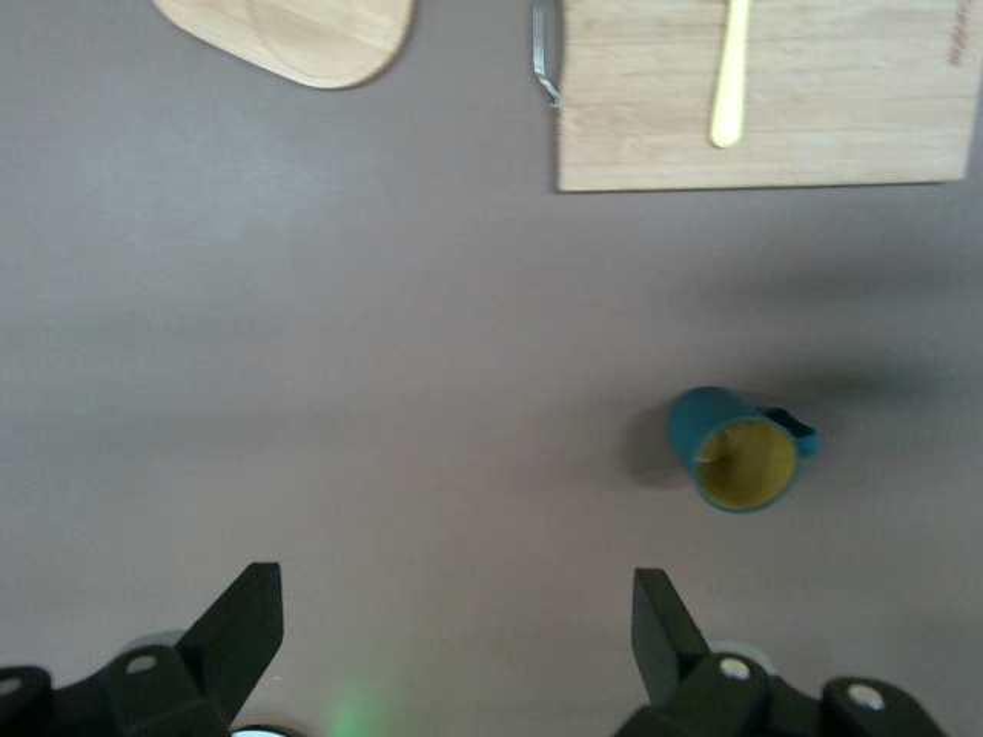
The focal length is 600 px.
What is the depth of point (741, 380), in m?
0.543
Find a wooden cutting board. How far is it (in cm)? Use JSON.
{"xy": [862, 85], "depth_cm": 46.7}
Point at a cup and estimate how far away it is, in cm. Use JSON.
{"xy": [739, 449], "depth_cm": 53.2}
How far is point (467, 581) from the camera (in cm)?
59.8
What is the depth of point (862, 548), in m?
0.583
